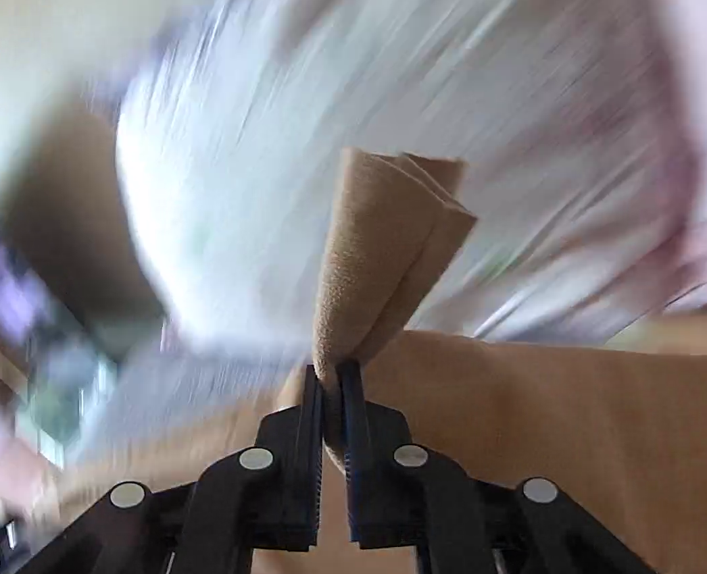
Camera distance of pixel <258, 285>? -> 38.0 cm
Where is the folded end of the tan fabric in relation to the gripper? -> It is pinched between the two dark gripper fingers and sticks up above them.
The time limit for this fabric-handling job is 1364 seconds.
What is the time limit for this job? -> The time limit is 1364 seconds.
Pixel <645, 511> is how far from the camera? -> 11.7 cm
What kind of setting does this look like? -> It looks like an indoor room, with soft cloth items filling much of the view.
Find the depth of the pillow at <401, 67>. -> 24.1 cm
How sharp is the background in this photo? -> Blurred by motion
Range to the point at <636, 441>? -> 13.4 cm
